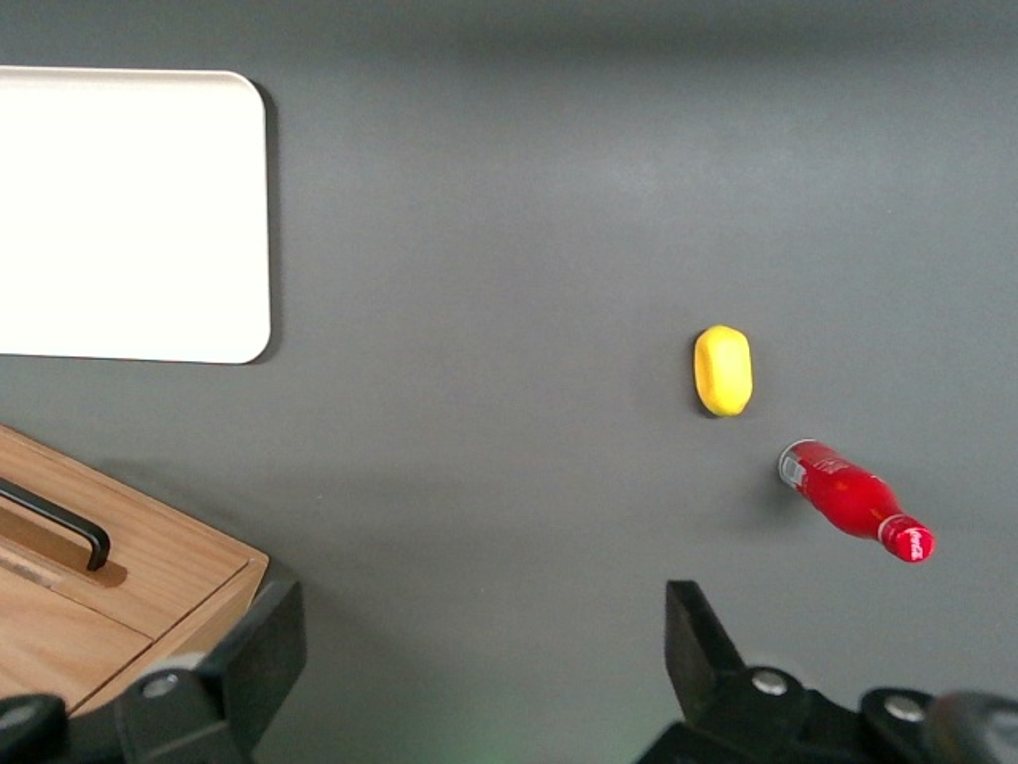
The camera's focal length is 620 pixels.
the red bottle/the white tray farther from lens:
The white tray
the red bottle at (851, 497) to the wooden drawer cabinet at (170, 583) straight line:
21.6 inches
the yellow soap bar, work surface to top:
1.9 inches
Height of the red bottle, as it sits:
7.5 inches
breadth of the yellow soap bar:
1.8 inches
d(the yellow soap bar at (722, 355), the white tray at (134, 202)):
21.8 inches
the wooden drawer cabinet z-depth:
20.0 inches
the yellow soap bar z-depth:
20.8 inches
